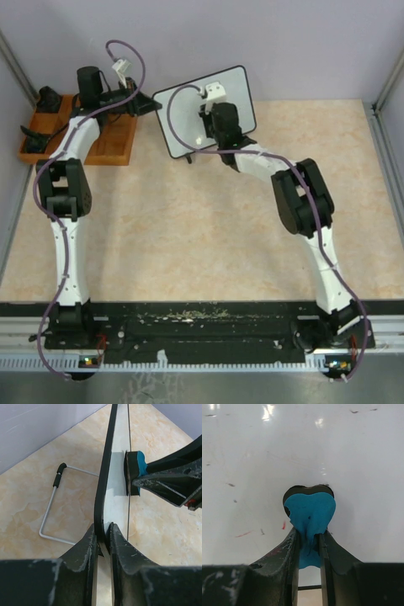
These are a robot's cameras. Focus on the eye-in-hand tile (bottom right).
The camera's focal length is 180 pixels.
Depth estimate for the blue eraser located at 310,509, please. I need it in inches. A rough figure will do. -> Roughly 5 in.
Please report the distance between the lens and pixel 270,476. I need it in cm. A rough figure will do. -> Roughly 13 cm.
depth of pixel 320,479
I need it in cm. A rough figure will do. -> Roughly 14 cm.
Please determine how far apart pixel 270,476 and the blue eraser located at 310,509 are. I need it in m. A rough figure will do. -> Roughly 0.04 m.
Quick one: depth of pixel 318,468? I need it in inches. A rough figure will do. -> Roughly 5 in.
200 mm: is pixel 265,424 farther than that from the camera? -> No.
